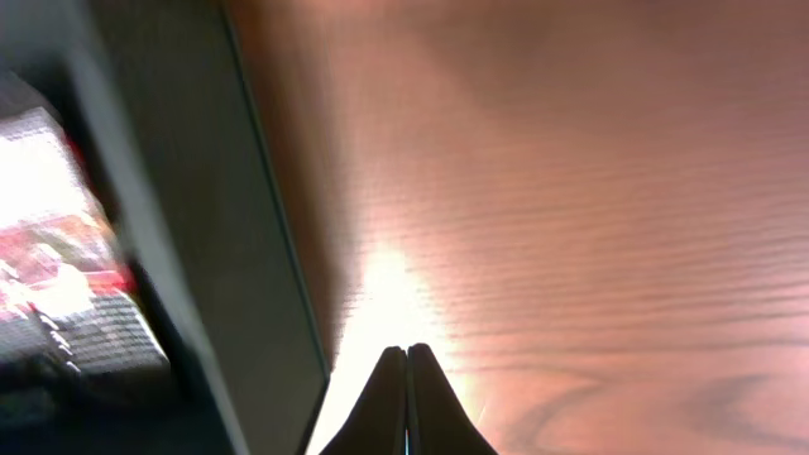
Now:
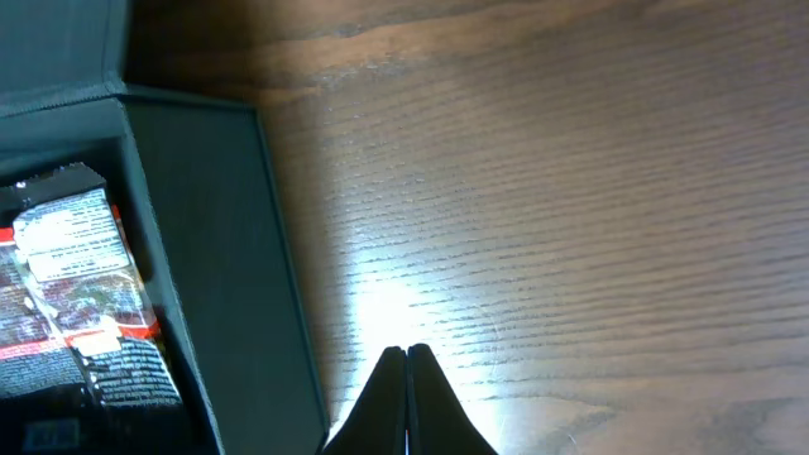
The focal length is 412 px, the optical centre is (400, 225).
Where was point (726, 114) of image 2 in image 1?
[739, 95]
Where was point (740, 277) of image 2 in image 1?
[733, 258]
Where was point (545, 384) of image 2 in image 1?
[538, 357]
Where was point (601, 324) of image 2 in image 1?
[597, 298]
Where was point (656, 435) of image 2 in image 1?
[639, 408]
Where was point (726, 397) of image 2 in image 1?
[706, 372]
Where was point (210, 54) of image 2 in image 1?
out of view
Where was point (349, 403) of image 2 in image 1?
[338, 371]
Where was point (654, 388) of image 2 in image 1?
[641, 363]
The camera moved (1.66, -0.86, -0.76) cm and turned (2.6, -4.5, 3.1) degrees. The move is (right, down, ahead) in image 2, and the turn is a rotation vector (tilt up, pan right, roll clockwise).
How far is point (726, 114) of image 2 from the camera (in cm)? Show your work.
Same point in image 1: (739, 95)
Lens distortion: small
Corrected for the turn = (739, 95) rotated by (-2.6, 4.5, -3.1) degrees = (784, 87)
Shift in x = 784 - 726 = 58 px
Pixels from centre = 784 - 400 = 384 px
Depth = (focal length × move right - pixels from centre × move ahead) / shift = (412 × 1.66 - 384 × (-0.76)) / 58 = (683.92 - (-291.84)) / 58 = 975.76 / 58 = 16.8 cm
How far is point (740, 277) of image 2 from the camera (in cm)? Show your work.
Same point in image 1: (733, 258)
Lens distortion: small
Corrected for the turn = (733, 258) rotated by (-2.6, 4.5, -3.1) degrees = (794, 260)
Shift in x = 794 - 740 = 54 px
Pixels from centre = 794 - 400 = 394 px
Depth = (focal length × move right - pixels from centre × move ahead) / shift = (412 × 1.66 - 394 × (-0.76)) / 54 = (683.92 - (-299.44)) / 54 = 983.36 / 54 = 18.2 cm
